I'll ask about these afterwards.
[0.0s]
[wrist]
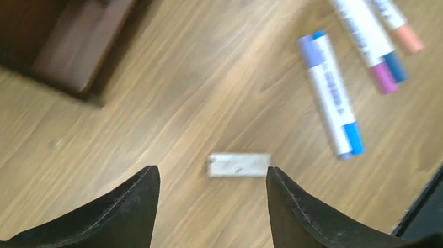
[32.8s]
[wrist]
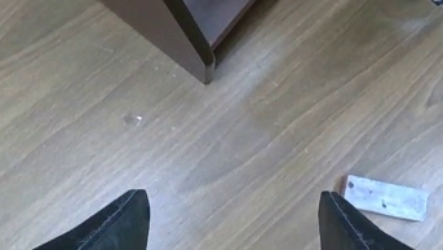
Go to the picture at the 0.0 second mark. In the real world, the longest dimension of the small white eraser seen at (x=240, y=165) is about 56 mm.
